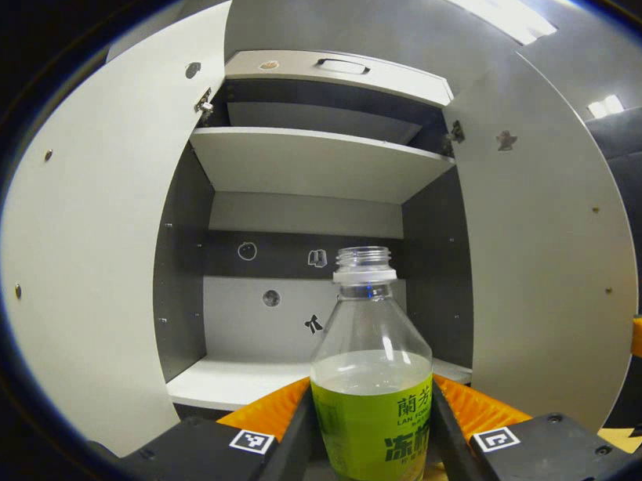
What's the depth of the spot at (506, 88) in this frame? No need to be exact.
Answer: 0.25m.
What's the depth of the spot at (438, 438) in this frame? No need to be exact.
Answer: 0.07m.
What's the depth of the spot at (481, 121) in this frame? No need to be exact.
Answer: 0.32m.
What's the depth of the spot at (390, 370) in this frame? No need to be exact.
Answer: 0.09m.
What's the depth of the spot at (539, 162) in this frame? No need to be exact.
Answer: 0.21m.
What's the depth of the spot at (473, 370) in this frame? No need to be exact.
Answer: 0.29m.
